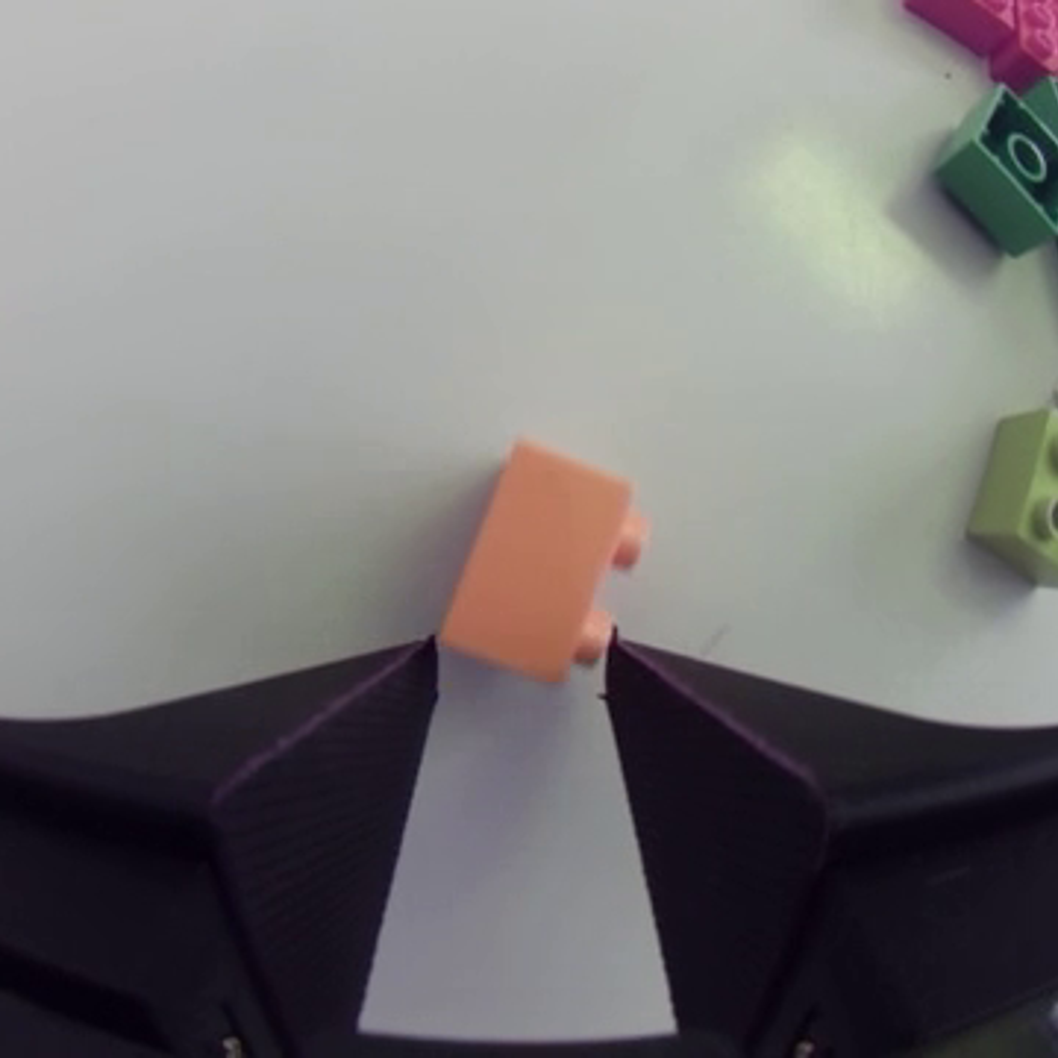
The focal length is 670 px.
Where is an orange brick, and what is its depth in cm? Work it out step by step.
Location: (545, 559)
Opposite edges: (510, 669), (588, 466)
Apparent size = sqrt((588 - 510)^2 + (669 - 466)^2) = 217 px
Physical size: about 3.1 cm
Depth = focal length * physical size / apparent size = 670 * 3.1 / 217 = 9.6 cm
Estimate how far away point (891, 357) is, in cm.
13.0
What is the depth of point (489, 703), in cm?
12.2
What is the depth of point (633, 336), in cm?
12.8
